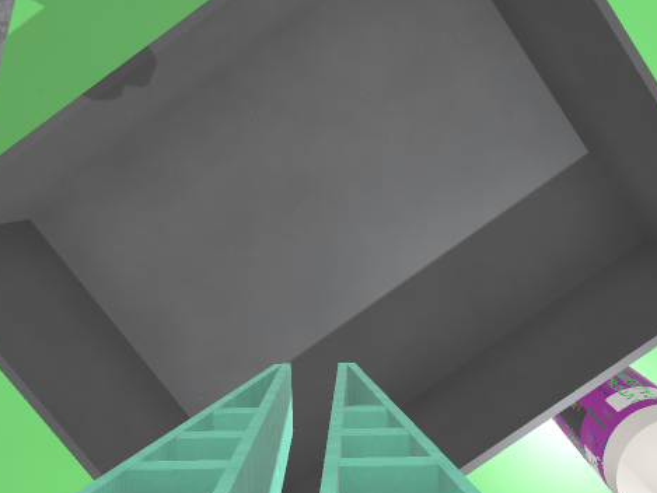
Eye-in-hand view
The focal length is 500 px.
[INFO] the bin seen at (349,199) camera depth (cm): 30.2
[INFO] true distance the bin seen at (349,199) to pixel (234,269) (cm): 8.3
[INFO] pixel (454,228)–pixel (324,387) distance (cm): 13.0
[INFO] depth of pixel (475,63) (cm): 28.7
